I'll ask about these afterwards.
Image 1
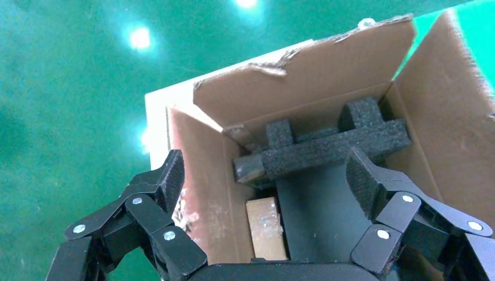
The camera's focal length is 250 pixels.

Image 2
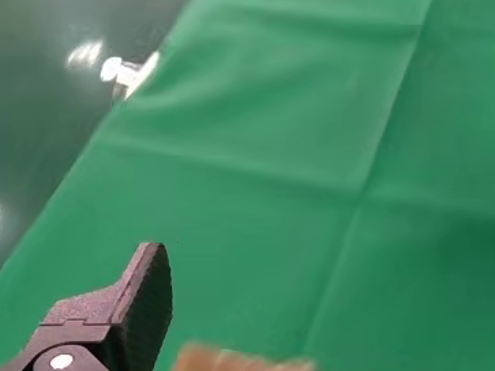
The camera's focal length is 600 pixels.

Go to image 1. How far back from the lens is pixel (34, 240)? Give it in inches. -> about 20.4 inches
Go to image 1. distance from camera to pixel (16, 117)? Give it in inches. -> about 22.7 inches
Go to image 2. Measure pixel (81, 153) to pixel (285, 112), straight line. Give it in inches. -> about 8.9 inches
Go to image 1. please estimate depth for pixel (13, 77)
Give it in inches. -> about 23.5 inches
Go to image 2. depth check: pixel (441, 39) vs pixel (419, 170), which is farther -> pixel (441, 39)
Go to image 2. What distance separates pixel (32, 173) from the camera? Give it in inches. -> about 26.2 inches
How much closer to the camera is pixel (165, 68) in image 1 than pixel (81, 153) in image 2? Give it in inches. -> 6.6 inches
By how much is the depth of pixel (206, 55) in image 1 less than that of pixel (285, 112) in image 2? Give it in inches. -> 7.2 inches
